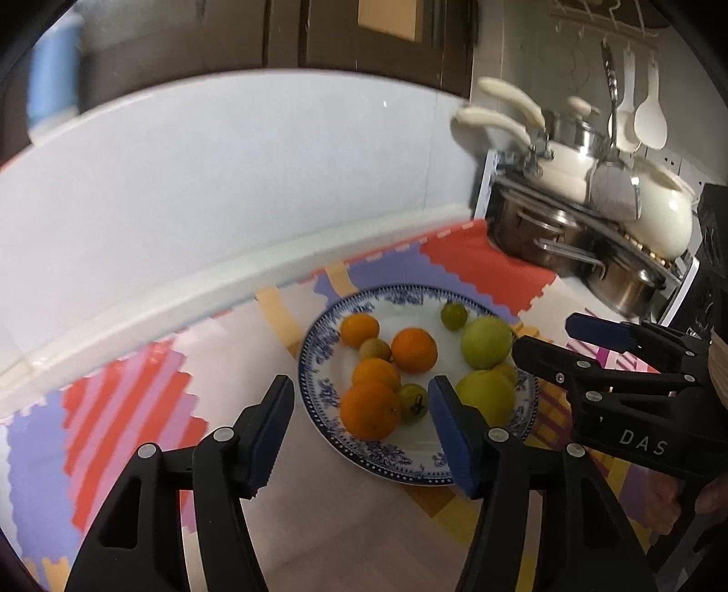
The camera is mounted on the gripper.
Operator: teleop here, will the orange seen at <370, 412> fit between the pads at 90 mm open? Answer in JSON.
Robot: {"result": true}
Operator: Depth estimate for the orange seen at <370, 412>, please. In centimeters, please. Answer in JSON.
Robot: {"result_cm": 16.5}
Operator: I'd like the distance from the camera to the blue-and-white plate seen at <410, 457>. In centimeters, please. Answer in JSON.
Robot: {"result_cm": 17.2}
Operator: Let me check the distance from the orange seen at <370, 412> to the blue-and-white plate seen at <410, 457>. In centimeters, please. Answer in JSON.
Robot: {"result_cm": 4.8}
